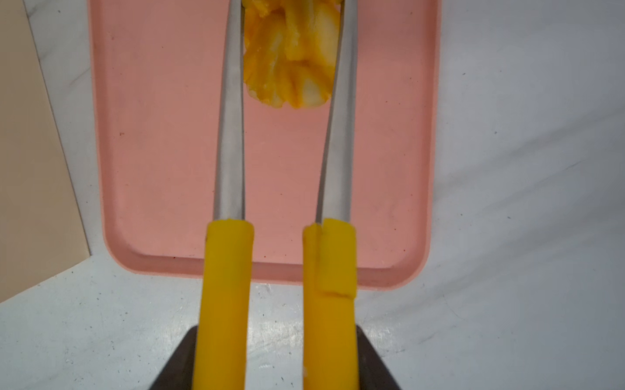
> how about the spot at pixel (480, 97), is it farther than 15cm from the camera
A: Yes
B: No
A
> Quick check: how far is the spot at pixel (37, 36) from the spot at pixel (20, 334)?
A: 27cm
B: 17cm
A
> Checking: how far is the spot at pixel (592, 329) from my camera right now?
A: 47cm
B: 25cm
B
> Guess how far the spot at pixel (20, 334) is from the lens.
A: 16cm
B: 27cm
B
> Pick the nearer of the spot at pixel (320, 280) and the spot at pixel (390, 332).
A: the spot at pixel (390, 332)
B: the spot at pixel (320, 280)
B
